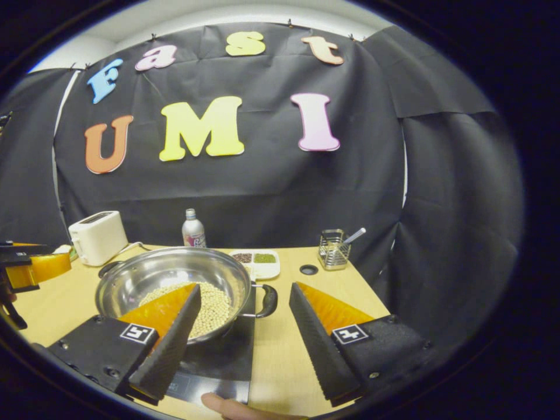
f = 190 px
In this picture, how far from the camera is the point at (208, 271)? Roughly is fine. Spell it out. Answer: three hundred forty-six millimetres
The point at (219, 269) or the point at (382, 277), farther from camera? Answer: the point at (382, 277)
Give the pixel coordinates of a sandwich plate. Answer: no sandwich plate in this image
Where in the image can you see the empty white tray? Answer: can't see any empty white tray
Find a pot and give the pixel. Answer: (161, 272)
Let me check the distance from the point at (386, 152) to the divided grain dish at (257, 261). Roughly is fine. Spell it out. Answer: seven hundred forty-six millimetres
